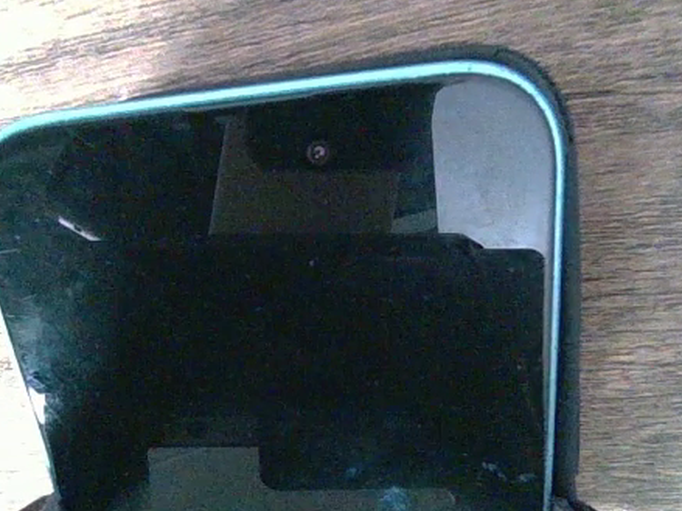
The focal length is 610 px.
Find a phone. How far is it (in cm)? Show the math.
Position in the image: (286, 302)
Opposite edges: (44, 435), (573, 360)
Apparent size = sqrt((573 - 44)**2 + (435 - 360)**2) = 534 px
True size ~ 8.2 cm
Depth = focal length * true size / apparent size = 610 * 8.2 / 534 = 9.4 cm
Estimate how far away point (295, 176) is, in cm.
8.1
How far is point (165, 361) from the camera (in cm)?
9.2
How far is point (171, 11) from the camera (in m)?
0.102
